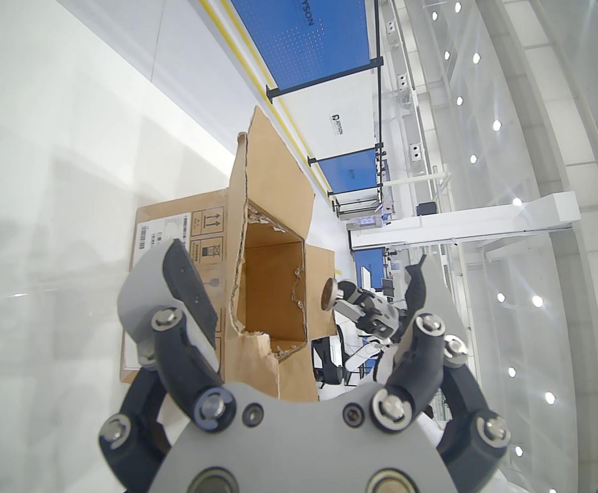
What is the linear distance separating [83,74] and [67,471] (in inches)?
18.23

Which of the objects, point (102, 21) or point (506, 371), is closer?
point (102, 21)

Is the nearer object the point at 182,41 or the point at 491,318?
the point at 182,41

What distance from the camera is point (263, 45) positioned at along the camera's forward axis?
6.443ft

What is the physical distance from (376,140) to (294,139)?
111.3cm

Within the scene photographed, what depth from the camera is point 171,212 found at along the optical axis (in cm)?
31.5

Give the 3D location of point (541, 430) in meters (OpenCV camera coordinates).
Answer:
(5.160, 3.948, 4.369)

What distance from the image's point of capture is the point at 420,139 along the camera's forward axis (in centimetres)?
588.6

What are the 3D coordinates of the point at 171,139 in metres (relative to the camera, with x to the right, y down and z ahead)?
(-0.228, -0.191, 0.424)

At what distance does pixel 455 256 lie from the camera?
629.1 cm

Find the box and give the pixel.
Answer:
[269,283]

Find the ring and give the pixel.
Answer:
[327, 293]

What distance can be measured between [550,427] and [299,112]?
7.562 m

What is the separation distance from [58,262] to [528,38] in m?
7.701

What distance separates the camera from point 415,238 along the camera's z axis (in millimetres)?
5544

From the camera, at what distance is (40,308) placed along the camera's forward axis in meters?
0.233

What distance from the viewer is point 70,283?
0.858ft

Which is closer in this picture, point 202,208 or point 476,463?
point 476,463

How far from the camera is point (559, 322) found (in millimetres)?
4166
